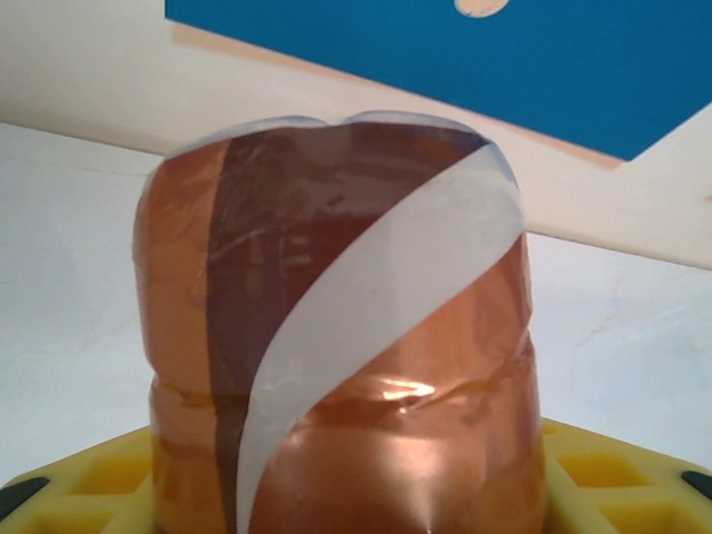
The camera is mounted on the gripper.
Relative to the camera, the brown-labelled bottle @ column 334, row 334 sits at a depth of 2 inches.
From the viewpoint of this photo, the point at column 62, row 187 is 13 inches away.
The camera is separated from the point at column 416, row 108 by 14 inches.
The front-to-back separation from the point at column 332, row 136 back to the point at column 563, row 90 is 11 inches.
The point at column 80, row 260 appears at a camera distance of 13 inches.
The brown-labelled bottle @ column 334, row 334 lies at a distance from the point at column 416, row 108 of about 13 inches.
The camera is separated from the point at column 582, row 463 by 3 inches.
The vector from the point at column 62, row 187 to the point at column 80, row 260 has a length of 3 inches.
